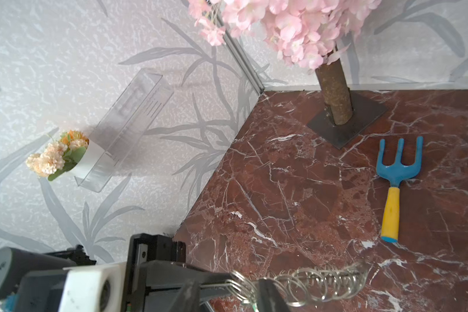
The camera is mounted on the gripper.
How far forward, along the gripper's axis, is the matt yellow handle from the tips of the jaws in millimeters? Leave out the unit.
235
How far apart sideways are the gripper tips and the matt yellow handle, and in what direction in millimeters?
right: 308
